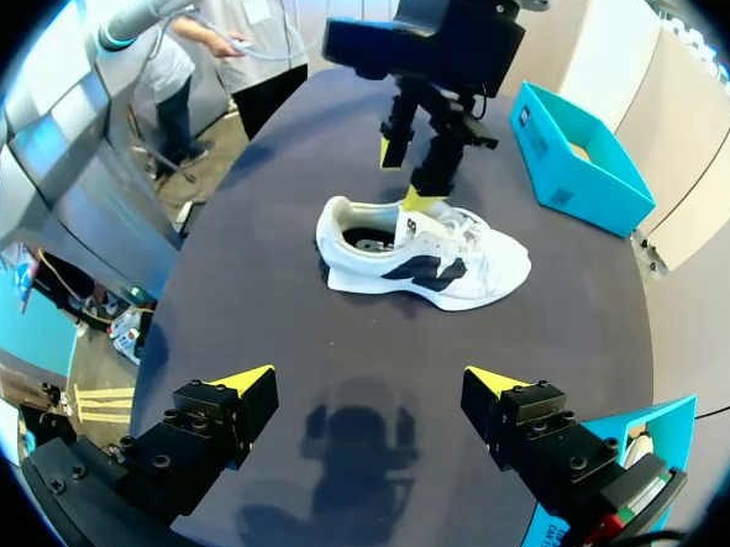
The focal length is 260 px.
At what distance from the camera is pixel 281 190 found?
43.6 cm

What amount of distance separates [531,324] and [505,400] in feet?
1.05

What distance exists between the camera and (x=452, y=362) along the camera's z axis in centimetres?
30.3

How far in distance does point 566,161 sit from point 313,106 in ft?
1.98

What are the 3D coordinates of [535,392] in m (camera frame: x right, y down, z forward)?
(0.057, 0.039, 0.066)

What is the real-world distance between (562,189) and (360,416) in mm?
513

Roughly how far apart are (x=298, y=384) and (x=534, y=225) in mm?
466

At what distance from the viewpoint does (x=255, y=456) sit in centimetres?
24.8

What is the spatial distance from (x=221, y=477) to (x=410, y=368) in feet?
0.99

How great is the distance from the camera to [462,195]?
0.43m

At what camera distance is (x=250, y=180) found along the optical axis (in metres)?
0.45

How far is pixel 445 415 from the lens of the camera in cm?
27.3

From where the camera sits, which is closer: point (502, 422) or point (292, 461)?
point (502, 422)

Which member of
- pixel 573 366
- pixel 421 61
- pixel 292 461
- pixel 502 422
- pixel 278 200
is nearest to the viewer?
pixel 502 422

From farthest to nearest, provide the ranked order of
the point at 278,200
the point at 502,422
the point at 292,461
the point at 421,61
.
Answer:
the point at 278,200 → the point at 292,461 → the point at 421,61 → the point at 502,422

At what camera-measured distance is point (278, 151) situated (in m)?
0.49

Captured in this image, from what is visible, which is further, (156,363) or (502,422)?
(156,363)

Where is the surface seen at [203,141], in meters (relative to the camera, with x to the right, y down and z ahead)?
(-1.490, -1.216, 1.827)

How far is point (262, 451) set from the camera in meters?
0.25

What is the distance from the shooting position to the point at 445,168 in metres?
0.17

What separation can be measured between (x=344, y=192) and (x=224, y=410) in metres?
0.41

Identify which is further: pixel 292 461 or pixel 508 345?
pixel 508 345

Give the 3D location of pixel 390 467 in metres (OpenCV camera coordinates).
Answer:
(0.030, 0.230, 0.246)
